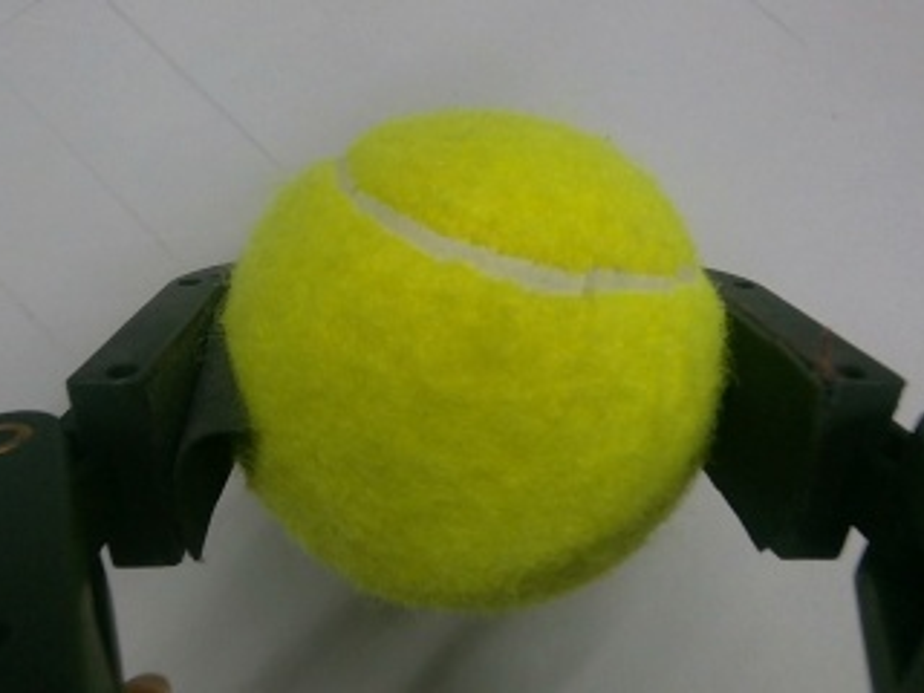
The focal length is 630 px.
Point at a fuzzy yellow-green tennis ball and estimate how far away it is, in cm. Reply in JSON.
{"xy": [474, 319], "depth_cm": 5.3}
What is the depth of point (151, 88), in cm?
14.6
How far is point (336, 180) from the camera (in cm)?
6.5
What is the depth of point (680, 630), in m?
0.127
